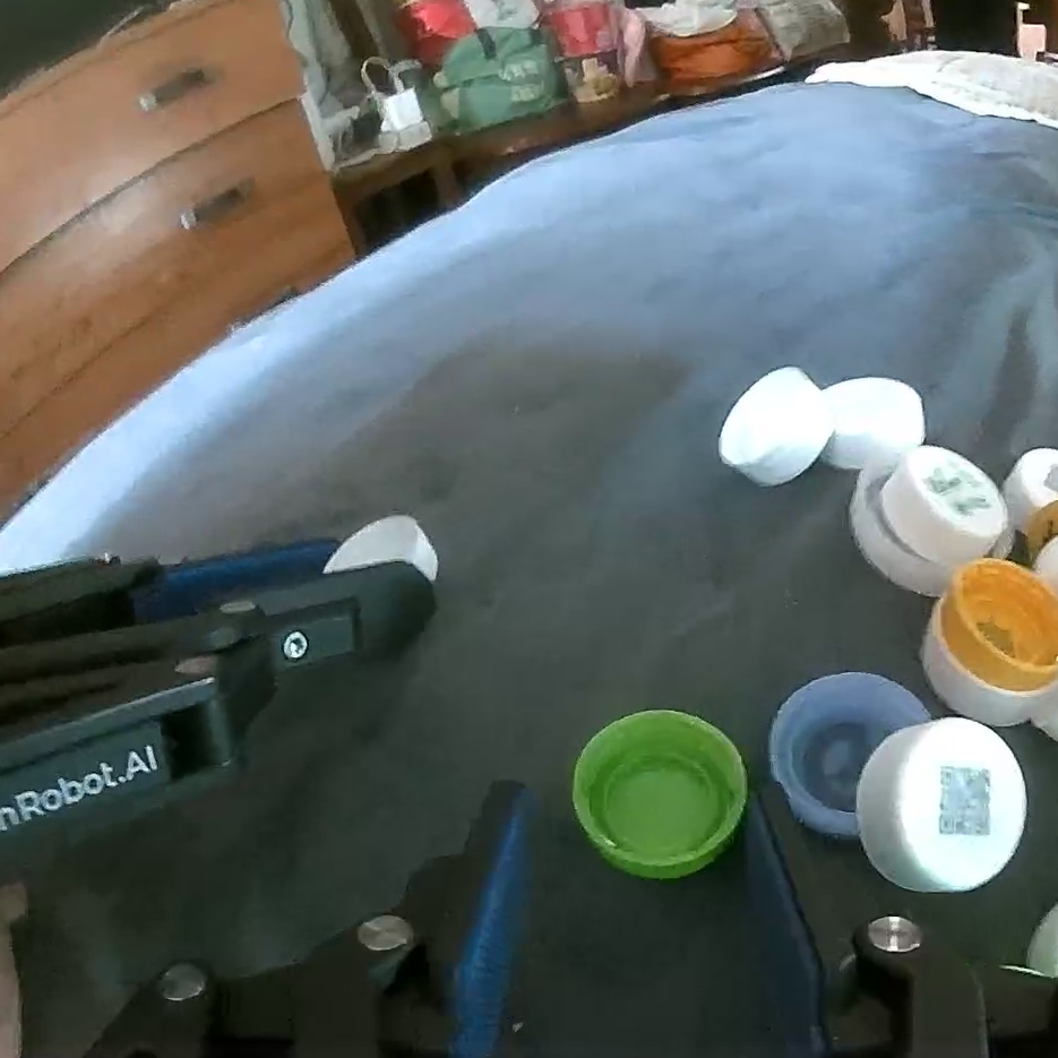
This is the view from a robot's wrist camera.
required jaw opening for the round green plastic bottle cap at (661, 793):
3.1 cm
